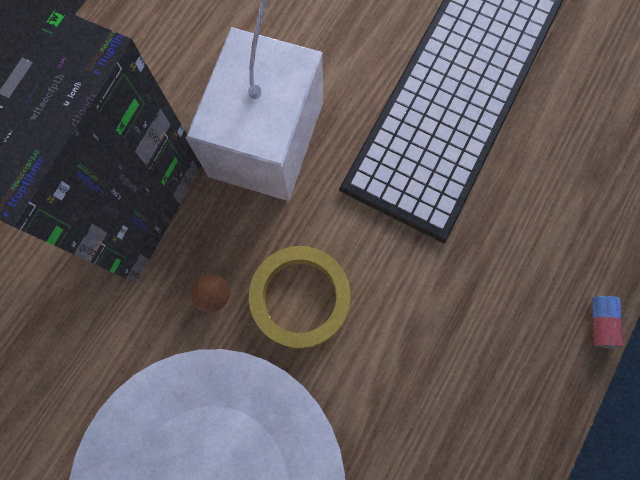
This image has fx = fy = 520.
Query: Check whether the box seen at (91, 147) lies at a greater depth than the keyboard seen at (448, 111). (yes/no)
Result: no
Query: Distance of the spot at (228, 450) from the lens?
Result: 51.5 centimetres
Query: Nearer to camera: the spot at (266, 142), or the spot at (101, 279)?
Result: the spot at (266, 142)
Query: Estimate the distance from the camera to the battery seen at (607, 321).
Result: 52.3 centimetres
